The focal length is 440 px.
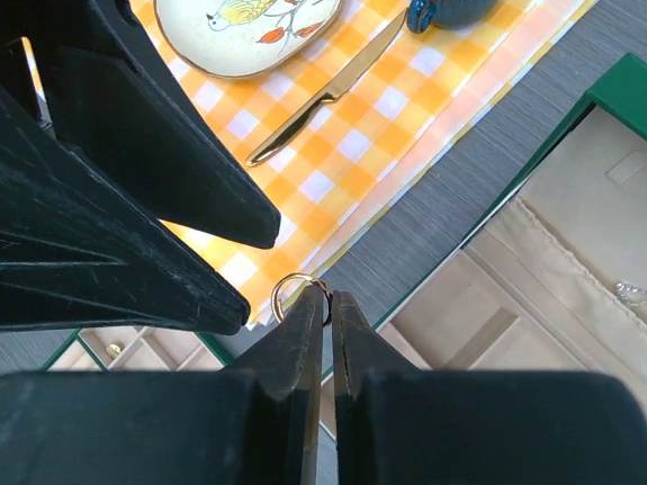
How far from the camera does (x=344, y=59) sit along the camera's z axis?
1.400 ft

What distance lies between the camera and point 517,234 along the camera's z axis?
0.290m

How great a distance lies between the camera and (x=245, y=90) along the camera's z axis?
439mm

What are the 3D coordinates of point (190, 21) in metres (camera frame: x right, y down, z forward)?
(-0.137, -0.227, 0.457)

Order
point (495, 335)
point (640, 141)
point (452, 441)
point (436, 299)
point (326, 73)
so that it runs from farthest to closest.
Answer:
1. point (326, 73)
2. point (436, 299)
3. point (495, 335)
4. point (640, 141)
5. point (452, 441)

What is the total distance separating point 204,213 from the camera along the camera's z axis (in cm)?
15.3

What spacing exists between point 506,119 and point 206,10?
1.050 ft

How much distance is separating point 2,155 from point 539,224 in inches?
10.46

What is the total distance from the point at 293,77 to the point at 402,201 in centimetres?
16.5

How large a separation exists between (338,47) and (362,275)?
8.77 inches

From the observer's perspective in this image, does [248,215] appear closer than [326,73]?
Yes

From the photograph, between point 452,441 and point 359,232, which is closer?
point 452,441

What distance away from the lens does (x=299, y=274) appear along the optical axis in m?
0.371

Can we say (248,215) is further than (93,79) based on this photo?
Yes

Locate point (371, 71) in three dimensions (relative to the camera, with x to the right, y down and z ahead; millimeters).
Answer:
(46, -163, 420)

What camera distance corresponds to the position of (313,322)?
0.110 meters

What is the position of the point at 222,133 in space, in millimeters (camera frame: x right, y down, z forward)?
(-99, -107, 436)

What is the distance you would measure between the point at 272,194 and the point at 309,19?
177 millimetres

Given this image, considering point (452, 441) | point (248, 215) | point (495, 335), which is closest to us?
point (452, 441)

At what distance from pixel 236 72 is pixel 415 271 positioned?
25.5 centimetres

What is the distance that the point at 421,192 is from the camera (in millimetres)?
395

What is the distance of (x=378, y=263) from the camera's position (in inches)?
15.44

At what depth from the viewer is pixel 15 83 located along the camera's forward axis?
129 mm
